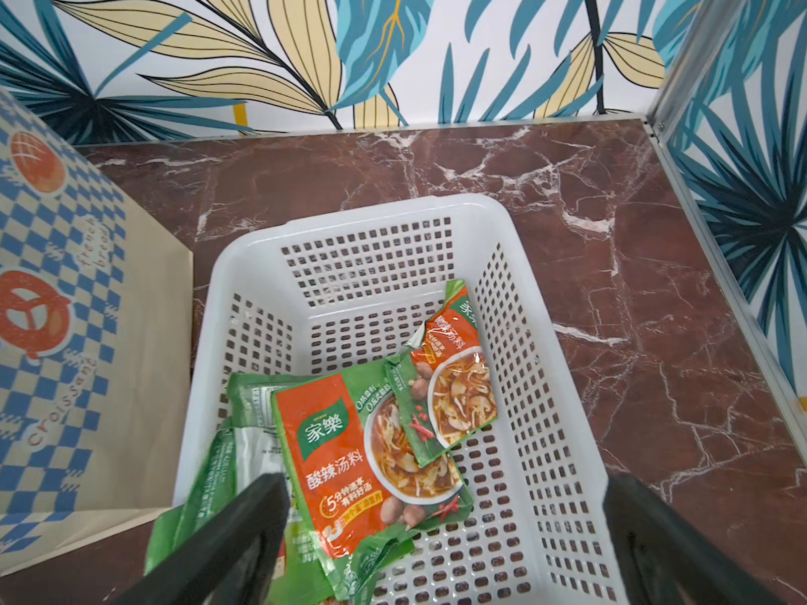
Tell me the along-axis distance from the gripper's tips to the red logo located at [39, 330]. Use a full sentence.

The forward distance from the fingertips along the tool axis to the red logo located at [39, 330] is 4.8 in.

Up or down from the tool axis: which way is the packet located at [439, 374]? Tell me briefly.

Move down.

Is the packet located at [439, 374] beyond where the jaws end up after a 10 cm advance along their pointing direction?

yes

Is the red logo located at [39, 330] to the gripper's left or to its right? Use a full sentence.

The red logo located at [39, 330] is positioned to the gripper's left.

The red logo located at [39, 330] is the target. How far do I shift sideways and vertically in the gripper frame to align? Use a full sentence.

Move the gripper 10.4 in to the left and 1.1 in down.

